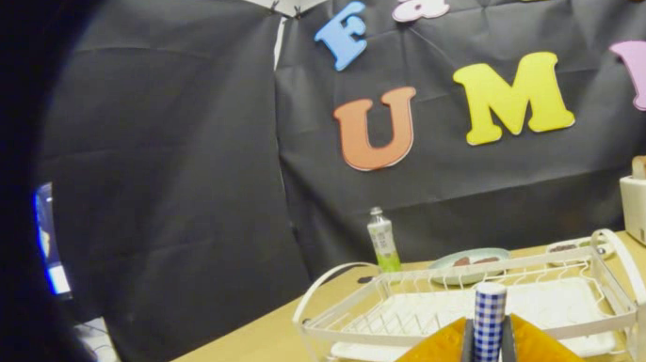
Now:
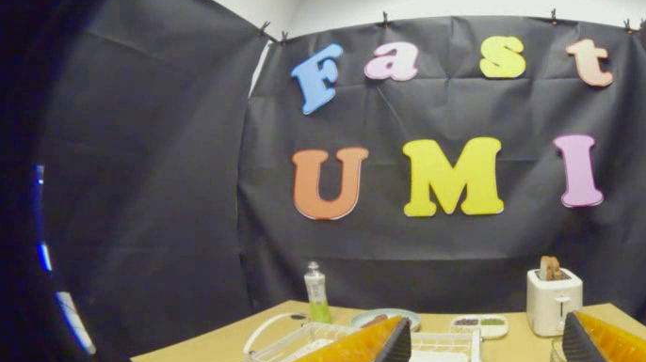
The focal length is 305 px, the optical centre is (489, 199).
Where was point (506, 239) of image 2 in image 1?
[584, 152]
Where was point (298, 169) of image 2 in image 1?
[342, 124]
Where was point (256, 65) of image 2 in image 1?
[275, 41]
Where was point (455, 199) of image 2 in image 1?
[520, 118]
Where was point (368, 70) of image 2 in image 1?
[397, 16]
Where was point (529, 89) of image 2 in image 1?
[569, 7]
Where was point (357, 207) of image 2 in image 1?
[414, 146]
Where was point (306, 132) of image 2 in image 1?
[344, 86]
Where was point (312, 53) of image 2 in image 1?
[332, 15]
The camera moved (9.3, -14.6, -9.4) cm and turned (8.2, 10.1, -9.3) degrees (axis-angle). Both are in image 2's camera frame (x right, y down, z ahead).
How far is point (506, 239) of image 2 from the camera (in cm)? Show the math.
Match in image 1: (584, 152)
Lens distortion: too large to triangulate
Estimated depth: about 104.8 cm
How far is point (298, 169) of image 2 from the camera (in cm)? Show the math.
Match in image 1: (342, 124)
Lens distortion: too large to triangulate
Estimated depth: about 101.4 cm
